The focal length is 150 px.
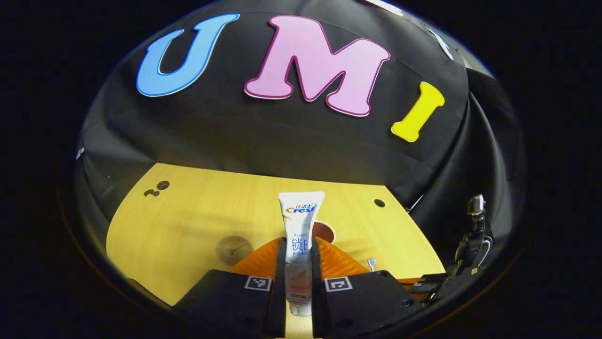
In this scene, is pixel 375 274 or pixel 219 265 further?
pixel 219 265

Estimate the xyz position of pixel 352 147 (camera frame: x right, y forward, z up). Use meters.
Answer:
(0.173, 0.484, 0.103)

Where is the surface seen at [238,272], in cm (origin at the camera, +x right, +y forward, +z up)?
(-4.1, 7.2, -7.2)

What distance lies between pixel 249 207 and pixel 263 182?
0.150m

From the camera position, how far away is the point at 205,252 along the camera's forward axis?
24.9 cm

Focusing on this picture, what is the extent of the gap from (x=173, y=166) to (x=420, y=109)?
99.1cm

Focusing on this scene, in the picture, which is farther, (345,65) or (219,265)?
(345,65)

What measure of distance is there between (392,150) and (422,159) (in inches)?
8.54

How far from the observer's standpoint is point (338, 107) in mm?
374

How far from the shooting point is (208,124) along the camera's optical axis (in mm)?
362

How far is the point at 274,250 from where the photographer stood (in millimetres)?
108

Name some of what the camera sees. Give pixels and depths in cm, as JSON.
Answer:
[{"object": "toothbrush", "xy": [372, 262], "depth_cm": 31.9}, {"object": "round coaster", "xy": [233, 249], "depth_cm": 28.4}, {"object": "wooden desktop", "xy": [188, 212], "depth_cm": 32.5}]

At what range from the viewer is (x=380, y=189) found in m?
0.674

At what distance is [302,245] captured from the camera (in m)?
0.121

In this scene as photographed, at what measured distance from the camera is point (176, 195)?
0.356 metres

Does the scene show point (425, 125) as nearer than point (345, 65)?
No

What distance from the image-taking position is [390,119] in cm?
40.6

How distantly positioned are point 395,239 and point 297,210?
49.1 centimetres
